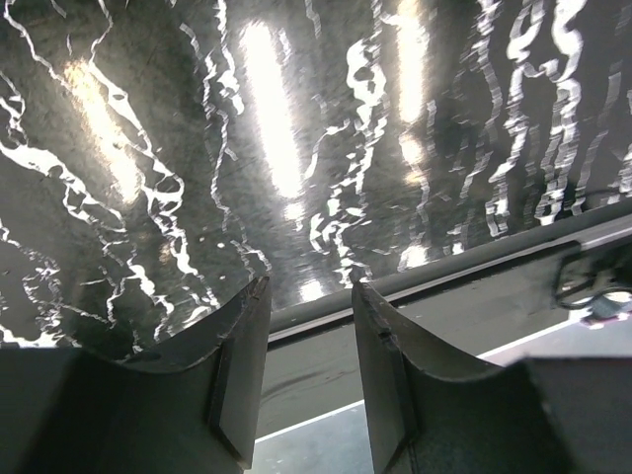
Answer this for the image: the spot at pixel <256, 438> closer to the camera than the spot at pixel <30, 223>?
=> No.
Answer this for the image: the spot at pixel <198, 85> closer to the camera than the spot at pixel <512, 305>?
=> Yes.
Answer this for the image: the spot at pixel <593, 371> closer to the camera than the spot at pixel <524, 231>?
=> Yes.
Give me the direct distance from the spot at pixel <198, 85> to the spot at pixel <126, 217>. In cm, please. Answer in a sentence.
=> As the crow flies, the spot at pixel <198, 85> to the spot at pixel <126, 217> is 10.3 cm.
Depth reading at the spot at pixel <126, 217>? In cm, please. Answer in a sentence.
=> The scene depth at the spot at pixel <126, 217> is 26.6 cm.
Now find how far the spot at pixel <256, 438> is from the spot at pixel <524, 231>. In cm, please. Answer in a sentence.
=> The distance separating the spot at pixel <524, 231> and the spot at pixel <256, 438> is roughly 36.0 cm.
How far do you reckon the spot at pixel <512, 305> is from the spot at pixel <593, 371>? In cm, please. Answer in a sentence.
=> From the spot at pixel <512, 305> to the spot at pixel <593, 371> it is 45.7 cm.
